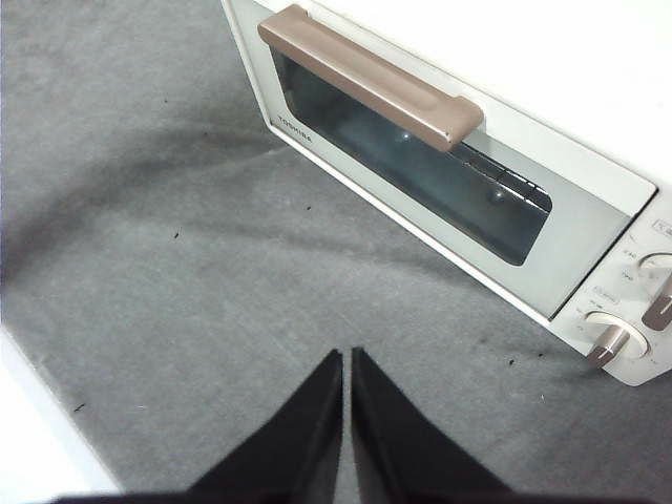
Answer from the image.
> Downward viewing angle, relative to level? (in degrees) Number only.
61
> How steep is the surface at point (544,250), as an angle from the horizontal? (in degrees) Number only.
88
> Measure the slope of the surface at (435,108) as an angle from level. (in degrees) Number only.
6
